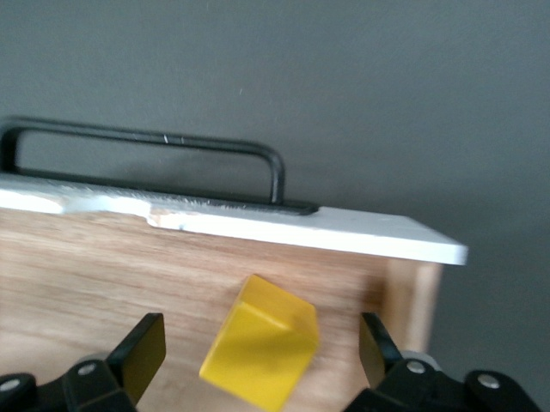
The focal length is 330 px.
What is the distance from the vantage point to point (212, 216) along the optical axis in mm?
153

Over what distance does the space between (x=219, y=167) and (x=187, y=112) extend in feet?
0.20

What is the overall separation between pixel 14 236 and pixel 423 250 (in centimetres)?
27.4

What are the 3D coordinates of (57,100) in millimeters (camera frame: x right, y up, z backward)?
(-214, 104, -321)

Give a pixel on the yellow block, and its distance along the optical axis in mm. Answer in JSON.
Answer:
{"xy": [263, 342], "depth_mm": 184}

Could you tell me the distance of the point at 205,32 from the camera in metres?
0.30

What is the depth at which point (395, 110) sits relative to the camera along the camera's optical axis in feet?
1.01

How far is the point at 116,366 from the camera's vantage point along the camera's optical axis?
0.12 metres

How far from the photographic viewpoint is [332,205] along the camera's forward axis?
32.7 centimetres

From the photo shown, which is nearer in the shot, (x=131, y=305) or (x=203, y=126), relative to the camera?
(x=131, y=305)

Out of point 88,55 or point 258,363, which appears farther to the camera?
point 88,55

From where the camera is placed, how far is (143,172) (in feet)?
1.08

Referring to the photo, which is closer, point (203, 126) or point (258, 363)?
point (258, 363)

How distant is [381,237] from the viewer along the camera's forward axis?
0.492 ft

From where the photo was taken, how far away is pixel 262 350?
185 mm

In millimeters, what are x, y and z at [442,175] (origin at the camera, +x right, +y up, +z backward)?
(158, 30, -317)

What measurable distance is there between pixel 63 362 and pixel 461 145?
38.8cm

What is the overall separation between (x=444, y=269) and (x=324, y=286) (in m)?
0.17

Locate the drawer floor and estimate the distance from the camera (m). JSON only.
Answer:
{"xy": [103, 275], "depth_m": 0.244}
